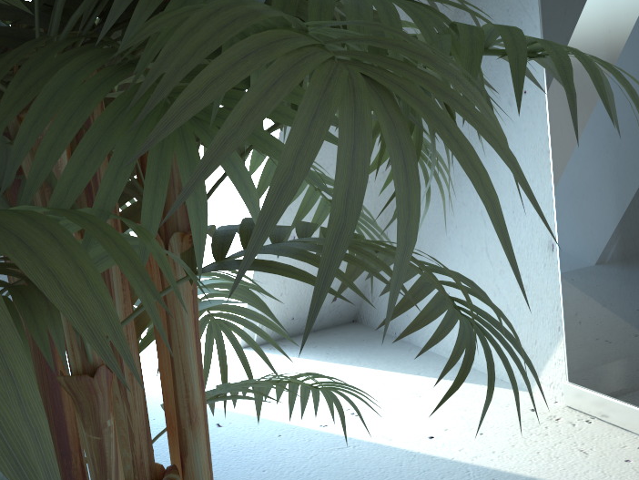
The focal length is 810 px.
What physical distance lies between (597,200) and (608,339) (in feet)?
0.99

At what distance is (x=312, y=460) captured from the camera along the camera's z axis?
178 centimetres

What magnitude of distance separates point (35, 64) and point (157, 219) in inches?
4.7

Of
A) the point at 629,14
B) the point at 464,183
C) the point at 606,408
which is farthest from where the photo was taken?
the point at 464,183

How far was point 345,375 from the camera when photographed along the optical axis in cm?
230

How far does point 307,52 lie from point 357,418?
1.82 meters

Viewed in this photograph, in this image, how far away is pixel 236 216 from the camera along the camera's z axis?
8.12 feet

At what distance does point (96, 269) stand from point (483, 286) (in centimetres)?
196

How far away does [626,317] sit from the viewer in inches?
68.2

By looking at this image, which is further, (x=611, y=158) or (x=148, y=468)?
(x=611, y=158)

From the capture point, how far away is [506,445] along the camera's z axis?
5.80ft

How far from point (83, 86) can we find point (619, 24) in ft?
4.79

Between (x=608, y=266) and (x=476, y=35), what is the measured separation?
4.79 feet

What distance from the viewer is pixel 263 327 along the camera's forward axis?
2625 mm

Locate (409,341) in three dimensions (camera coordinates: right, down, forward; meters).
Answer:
(0.28, 0.31, 2.54)

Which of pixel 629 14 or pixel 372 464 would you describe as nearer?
pixel 629 14

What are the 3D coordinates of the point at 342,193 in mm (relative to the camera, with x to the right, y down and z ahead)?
(6, -12, 206)

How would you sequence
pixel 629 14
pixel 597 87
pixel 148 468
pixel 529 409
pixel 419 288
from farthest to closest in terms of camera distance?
pixel 529 409 → pixel 629 14 → pixel 419 288 → pixel 148 468 → pixel 597 87

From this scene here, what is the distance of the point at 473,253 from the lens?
2.17 metres

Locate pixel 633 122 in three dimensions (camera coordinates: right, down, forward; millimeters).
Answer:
(620, -233, 1621)

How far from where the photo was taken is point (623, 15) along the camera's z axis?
1596 mm

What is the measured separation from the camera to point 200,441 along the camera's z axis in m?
0.58

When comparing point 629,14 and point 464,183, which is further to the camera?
point 464,183
